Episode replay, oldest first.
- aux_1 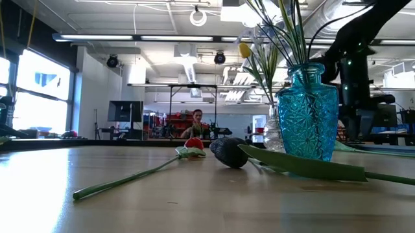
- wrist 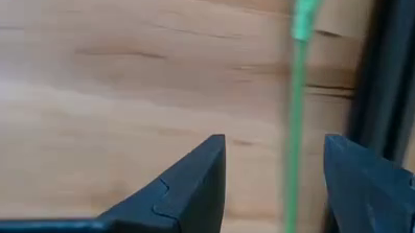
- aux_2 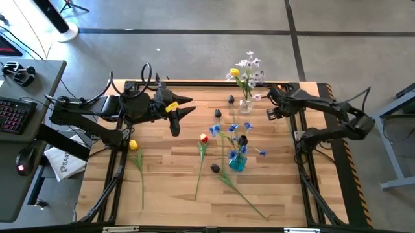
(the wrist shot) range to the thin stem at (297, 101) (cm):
14.2
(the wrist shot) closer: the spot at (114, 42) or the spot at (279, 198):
spot at (114, 42)
